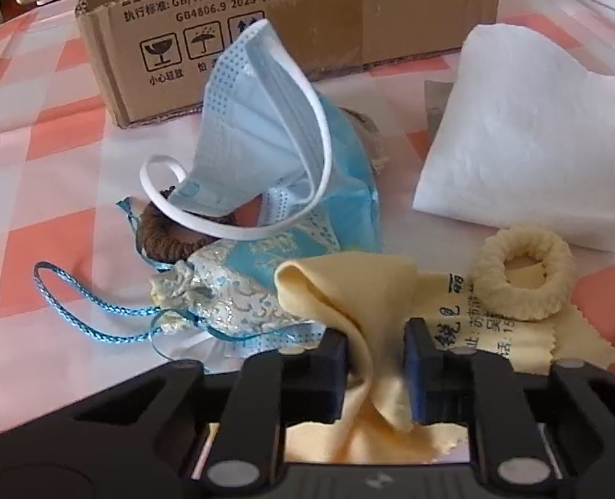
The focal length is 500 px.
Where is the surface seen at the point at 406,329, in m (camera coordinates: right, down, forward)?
(0.026, 0.022, 0.130)

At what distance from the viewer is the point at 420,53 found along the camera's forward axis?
0.955 ft

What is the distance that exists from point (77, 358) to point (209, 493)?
14.7cm

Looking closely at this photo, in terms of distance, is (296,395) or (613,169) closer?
(296,395)

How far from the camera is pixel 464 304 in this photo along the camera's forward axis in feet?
0.556

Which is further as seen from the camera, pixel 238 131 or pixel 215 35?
pixel 215 35

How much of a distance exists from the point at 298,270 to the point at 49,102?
0.880ft

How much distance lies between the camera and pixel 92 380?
17.7 cm

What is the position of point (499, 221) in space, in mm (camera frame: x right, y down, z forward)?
(82, -11, 200)

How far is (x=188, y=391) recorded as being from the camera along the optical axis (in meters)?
0.086

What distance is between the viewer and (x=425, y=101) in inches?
10.43

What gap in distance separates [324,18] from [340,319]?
19.0cm

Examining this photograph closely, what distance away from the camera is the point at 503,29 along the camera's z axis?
224mm

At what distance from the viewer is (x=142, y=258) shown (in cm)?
20.8

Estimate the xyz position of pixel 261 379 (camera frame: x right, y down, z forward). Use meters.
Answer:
(-0.009, 0.024, 0.091)

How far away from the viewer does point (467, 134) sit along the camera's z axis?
210 mm

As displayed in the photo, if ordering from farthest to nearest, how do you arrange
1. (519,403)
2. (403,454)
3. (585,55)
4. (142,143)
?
1. (585,55)
2. (142,143)
3. (403,454)
4. (519,403)

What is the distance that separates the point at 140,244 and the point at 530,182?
172 millimetres

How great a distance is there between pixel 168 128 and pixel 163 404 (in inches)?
8.71

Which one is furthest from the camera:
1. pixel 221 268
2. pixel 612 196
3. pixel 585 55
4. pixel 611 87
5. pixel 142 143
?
pixel 585 55

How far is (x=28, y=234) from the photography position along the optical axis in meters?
0.230

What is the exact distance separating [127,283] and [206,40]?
0.437 feet
